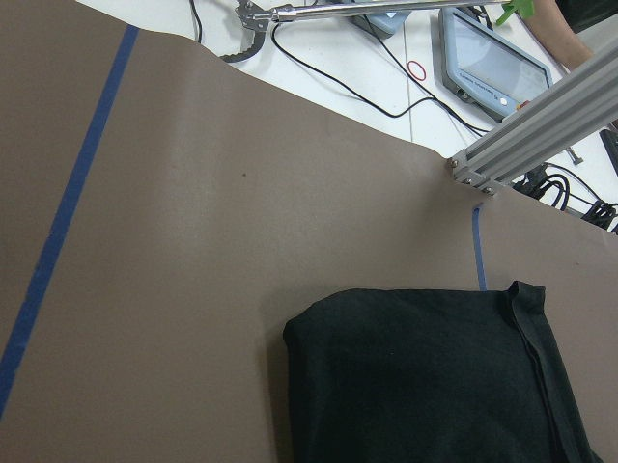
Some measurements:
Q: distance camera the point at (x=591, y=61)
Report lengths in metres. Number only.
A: 0.394
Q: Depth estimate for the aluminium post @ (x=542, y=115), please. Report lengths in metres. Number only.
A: 0.432
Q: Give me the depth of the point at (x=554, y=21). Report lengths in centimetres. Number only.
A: 108.1
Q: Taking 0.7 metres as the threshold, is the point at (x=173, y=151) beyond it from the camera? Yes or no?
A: No.
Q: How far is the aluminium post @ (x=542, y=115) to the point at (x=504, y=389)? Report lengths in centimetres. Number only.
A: 26.5
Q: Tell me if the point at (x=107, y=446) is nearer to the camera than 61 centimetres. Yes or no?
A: Yes.
